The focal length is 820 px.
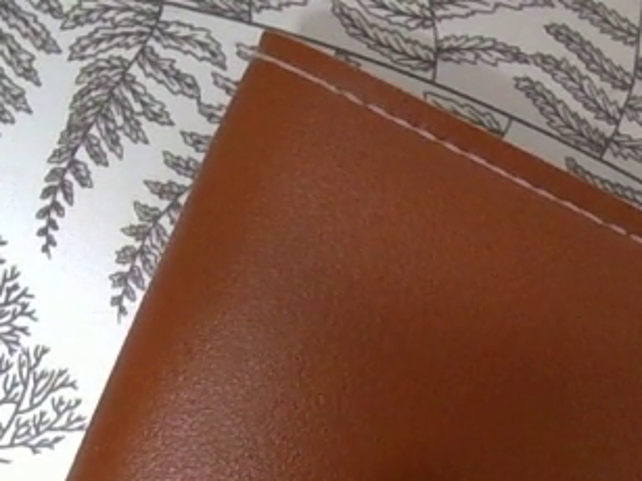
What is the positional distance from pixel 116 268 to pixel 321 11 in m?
0.044

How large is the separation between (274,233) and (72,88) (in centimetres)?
3.7

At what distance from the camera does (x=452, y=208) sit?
0.307 ft

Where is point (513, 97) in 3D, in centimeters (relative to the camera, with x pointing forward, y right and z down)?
(10.8, 2.6, -1.9)

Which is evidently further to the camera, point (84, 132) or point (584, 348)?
point (84, 132)

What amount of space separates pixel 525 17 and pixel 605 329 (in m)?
0.043

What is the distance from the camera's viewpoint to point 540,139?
0.355ft

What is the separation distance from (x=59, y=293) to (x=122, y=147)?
0.022m

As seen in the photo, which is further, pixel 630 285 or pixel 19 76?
pixel 19 76

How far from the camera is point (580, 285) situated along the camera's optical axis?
0.091 m

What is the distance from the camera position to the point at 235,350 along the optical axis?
9.7 cm

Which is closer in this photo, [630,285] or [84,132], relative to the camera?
[630,285]

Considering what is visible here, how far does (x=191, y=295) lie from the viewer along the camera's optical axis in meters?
0.098

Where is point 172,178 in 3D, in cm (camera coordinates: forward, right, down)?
(11.3, -1.9, -0.8)

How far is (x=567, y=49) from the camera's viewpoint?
0.352 ft

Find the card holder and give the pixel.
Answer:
[385,371]

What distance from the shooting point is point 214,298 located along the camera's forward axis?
97 mm

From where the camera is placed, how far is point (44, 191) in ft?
0.377
